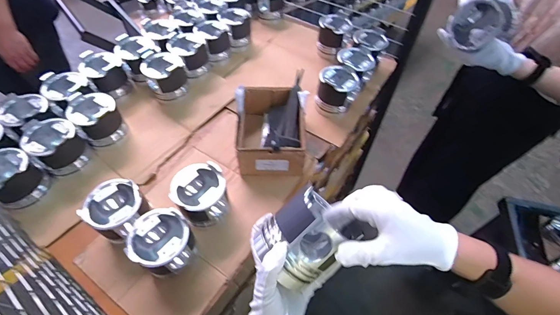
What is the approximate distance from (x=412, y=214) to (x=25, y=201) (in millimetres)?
739

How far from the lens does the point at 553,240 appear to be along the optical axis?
2.590ft

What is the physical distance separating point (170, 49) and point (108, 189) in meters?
0.421

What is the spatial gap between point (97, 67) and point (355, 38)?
70.0 cm

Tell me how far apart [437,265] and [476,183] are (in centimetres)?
105.2

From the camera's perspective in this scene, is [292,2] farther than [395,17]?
Yes

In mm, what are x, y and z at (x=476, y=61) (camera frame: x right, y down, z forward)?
(431, -211, 637)

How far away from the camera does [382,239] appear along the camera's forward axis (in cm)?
33.6

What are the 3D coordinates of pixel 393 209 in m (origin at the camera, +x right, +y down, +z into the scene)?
(0.141, 0.064, 0.361)

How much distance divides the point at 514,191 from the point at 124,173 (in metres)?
1.961

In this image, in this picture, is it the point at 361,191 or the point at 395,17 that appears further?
the point at 395,17

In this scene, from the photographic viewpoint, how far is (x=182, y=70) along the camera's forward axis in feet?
2.598

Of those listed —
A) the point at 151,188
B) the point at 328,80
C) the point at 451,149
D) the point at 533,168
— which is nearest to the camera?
the point at 151,188

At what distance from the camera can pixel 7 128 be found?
0.634 metres

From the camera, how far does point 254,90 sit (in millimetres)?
696

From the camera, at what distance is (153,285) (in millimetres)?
534

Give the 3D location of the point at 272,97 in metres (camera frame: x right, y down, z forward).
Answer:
(-0.019, -0.145, 0.704)

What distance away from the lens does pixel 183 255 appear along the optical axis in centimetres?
50.8

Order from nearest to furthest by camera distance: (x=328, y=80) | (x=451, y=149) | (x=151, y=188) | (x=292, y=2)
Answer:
(x=151, y=188) → (x=328, y=80) → (x=292, y=2) → (x=451, y=149)

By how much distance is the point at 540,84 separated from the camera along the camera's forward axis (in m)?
0.624

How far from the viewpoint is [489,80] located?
0.844 metres

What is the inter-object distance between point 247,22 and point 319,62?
0.816ft

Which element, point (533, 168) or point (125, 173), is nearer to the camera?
point (125, 173)
